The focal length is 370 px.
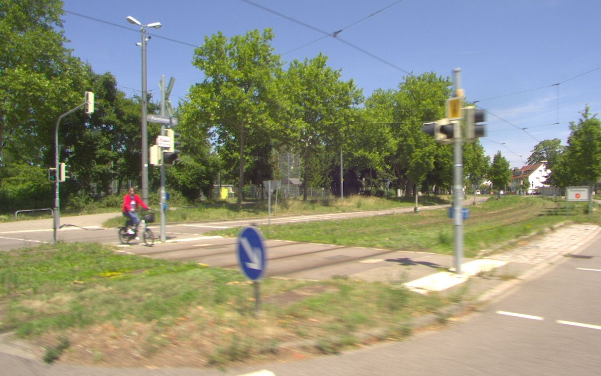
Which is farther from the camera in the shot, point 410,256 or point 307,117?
point 307,117

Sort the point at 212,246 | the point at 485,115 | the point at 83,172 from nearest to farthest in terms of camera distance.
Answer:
the point at 485,115 → the point at 212,246 → the point at 83,172

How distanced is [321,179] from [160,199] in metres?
24.9

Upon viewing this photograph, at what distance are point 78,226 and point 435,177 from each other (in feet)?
177

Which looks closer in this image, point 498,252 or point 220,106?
point 498,252

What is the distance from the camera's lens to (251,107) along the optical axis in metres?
25.6

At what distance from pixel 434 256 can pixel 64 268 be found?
8158 millimetres

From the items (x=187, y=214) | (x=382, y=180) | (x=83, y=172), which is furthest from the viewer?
(x=382, y=180)

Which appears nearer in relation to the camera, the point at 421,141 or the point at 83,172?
the point at 421,141

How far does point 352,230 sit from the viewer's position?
1592cm

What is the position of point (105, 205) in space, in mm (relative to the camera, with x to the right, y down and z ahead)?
(-15036, 1325, 30051)

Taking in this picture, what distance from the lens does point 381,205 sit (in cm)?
3985

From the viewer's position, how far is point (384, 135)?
141ft

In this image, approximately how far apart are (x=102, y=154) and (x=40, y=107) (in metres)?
7.41

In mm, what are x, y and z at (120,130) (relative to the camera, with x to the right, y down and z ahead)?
(-15887, -4864, 34378)

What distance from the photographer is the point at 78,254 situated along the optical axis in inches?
374

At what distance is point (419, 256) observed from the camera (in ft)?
29.0

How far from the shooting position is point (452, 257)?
8680mm

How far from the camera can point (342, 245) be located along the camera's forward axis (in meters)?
11.1

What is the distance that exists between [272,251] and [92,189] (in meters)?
27.3

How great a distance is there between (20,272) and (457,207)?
97.6 ft

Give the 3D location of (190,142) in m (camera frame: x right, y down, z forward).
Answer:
(-10.40, -4.18, 36.25)

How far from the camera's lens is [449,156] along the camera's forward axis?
1199 inches
